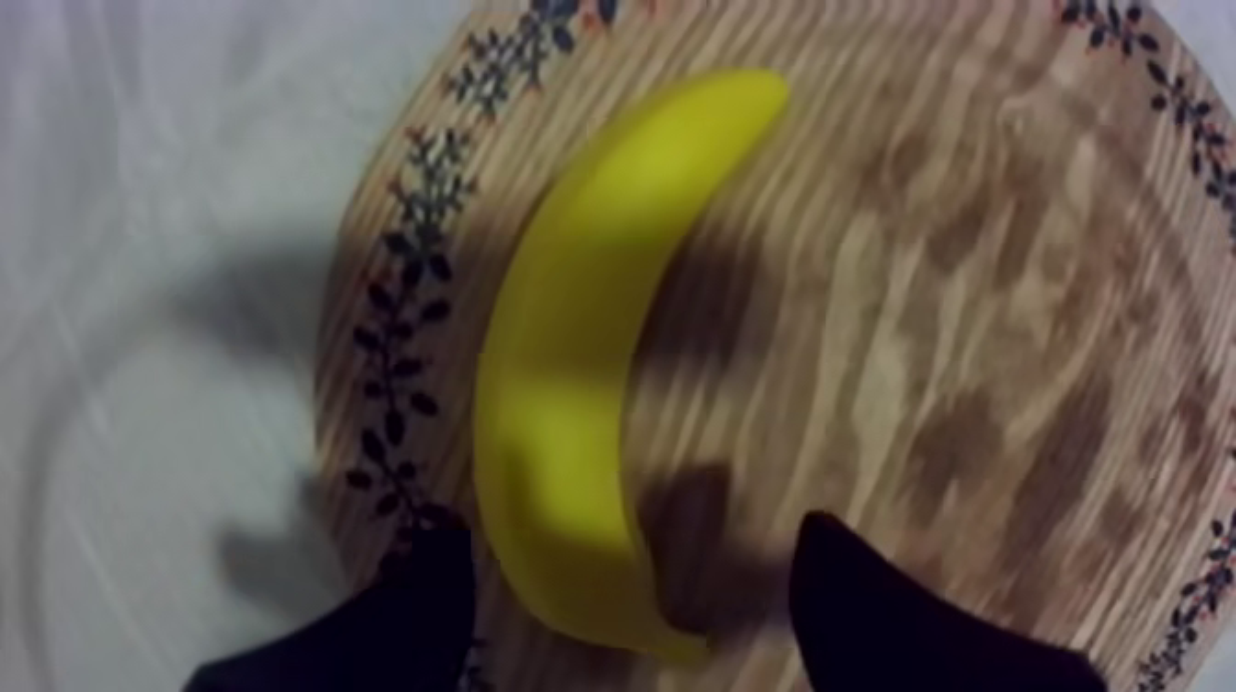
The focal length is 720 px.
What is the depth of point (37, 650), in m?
0.21
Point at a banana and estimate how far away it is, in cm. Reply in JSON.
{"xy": [624, 203], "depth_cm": 16.9}
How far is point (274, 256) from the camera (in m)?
0.19
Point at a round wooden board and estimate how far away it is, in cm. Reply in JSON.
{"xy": [933, 369], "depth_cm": 18.7}
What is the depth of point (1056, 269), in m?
0.18
